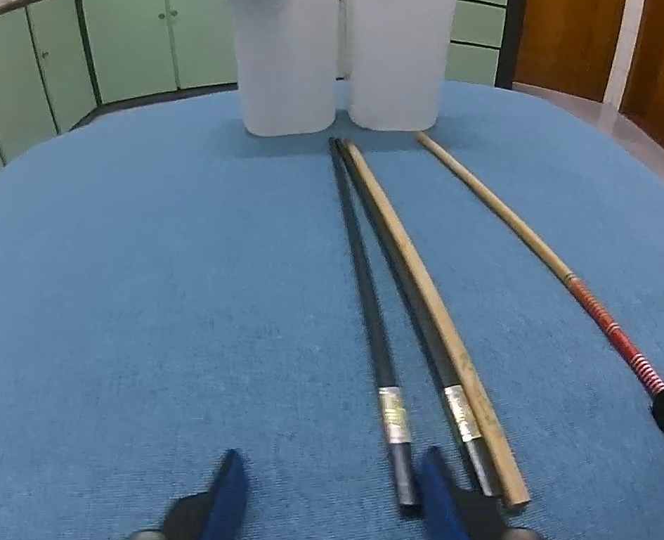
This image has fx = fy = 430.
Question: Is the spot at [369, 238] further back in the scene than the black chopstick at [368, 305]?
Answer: Yep

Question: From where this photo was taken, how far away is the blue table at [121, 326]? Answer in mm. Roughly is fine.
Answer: 158

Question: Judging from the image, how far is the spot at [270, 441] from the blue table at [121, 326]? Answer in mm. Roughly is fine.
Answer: 81

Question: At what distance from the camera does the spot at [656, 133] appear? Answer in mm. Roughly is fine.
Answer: 1993

